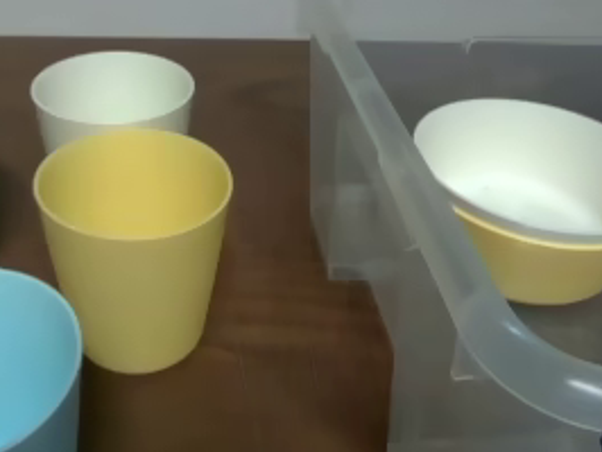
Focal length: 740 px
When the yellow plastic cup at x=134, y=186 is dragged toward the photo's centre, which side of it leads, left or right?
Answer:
right
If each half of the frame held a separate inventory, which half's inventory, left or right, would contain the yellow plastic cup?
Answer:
left
